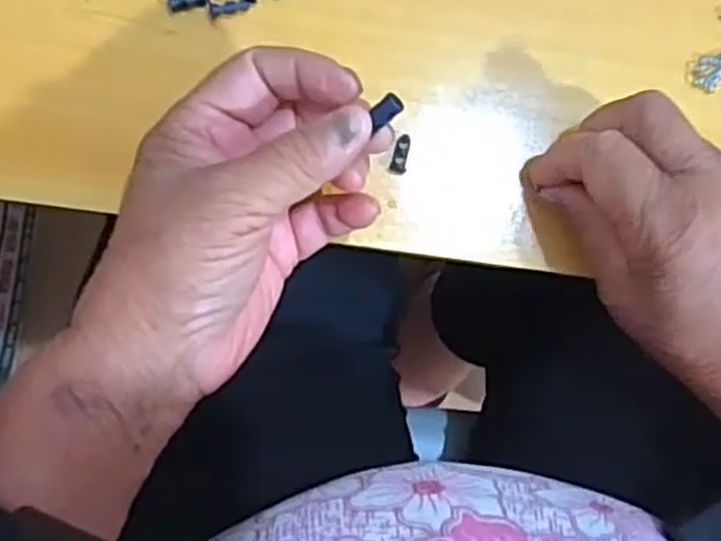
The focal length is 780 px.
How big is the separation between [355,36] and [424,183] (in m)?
0.071

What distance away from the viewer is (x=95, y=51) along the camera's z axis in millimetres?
325

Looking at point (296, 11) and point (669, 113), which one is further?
point (296, 11)

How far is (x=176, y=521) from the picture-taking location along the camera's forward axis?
0.310 meters

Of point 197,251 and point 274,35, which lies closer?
point 197,251

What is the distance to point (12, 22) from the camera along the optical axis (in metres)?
0.320

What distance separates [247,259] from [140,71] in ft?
0.393

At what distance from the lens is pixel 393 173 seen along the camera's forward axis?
33.4cm

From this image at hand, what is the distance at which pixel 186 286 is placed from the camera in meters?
0.249

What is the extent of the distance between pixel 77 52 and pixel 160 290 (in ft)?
0.440

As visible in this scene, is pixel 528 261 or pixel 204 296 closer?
pixel 204 296

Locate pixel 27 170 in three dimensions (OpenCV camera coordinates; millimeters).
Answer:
(-136, -41, 324)

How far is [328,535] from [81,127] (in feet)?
0.621

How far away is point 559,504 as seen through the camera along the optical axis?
305mm

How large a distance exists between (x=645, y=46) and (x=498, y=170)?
3.66 inches

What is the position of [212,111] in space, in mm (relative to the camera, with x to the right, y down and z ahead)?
(-53, -57, 280)

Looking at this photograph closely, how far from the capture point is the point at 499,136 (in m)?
0.340

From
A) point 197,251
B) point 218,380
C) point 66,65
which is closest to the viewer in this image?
point 197,251

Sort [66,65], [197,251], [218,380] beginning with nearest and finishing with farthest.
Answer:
[197,251] → [218,380] → [66,65]

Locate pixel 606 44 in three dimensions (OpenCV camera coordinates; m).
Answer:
(0.112, -0.103, 0.346)

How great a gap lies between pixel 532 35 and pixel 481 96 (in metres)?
0.037

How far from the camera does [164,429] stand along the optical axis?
274 mm

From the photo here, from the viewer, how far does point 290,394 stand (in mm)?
341
